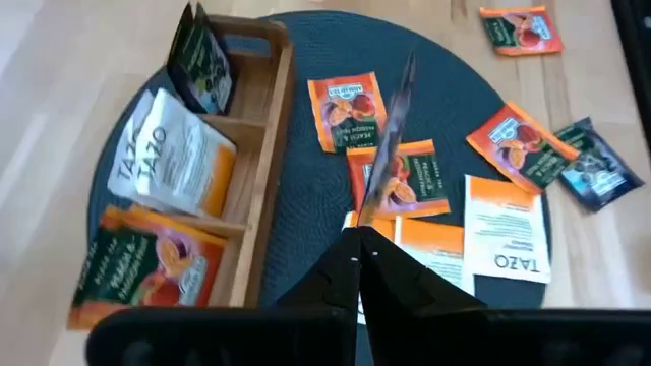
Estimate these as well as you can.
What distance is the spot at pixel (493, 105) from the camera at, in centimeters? 30.9cm
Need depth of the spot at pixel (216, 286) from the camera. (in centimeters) 23.7cm
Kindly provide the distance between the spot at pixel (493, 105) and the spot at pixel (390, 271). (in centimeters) 29.1cm
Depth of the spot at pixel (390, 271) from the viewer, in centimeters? 7.3cm
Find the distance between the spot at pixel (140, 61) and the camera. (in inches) 12.4in
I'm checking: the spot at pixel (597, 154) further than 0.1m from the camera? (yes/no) yes
